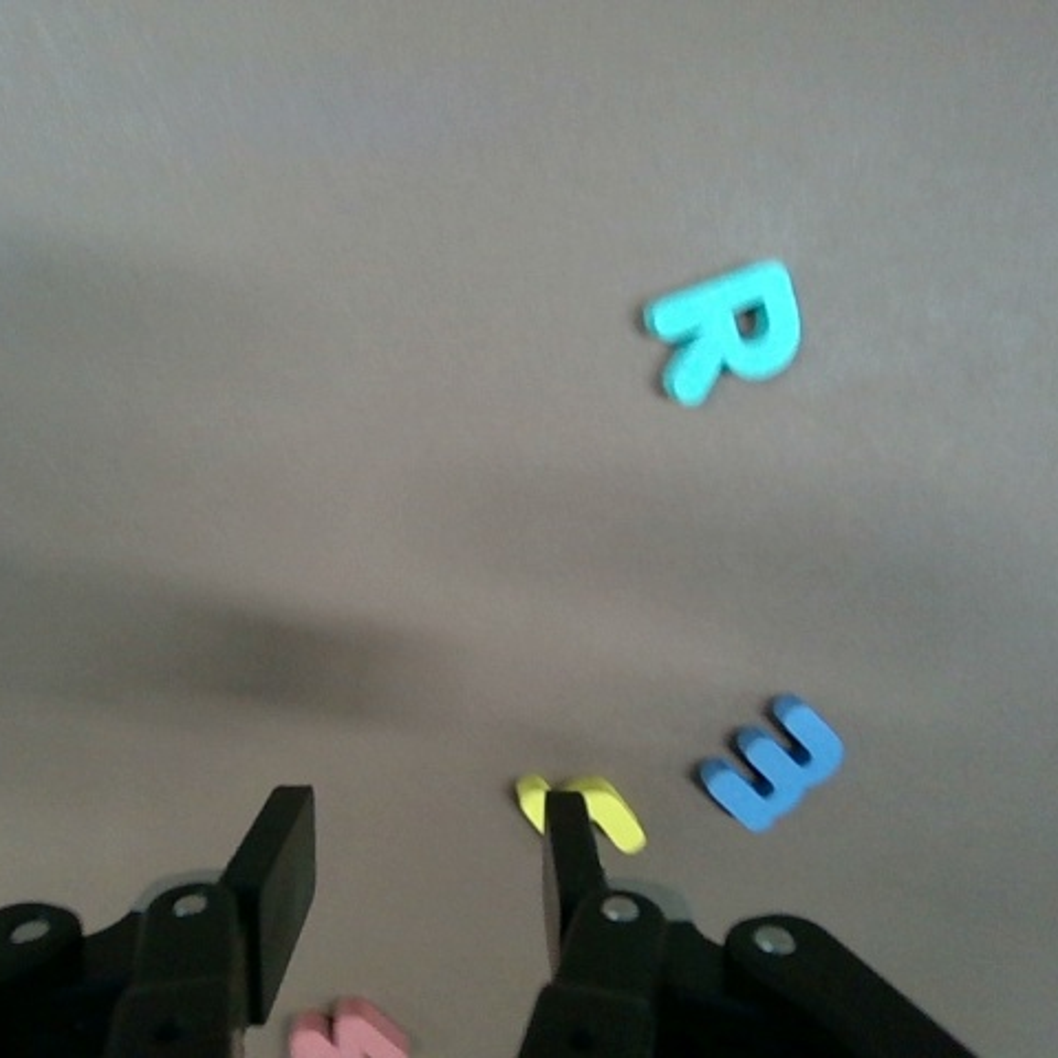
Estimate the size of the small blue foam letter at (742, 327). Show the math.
Physical size ~ 3.0 cm
Endpoints: (673, 352), (796, 309)
Size in pixels = sqrt((796 - 673)**2 + (352 - 309)**2) = 130 px
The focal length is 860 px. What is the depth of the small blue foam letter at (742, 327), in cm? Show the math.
Distance = focal length * physical size / size in pixels = 860 * 3.0 / 130 = 19.8 cm
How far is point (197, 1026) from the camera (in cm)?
9.0
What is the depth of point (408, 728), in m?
0.23
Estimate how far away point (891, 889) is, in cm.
26.0
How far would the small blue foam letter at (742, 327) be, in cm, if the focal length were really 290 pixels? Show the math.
Distance = focal length * physical size / size in pixels = 290 * 3.0 / 130 = 6.7 cm
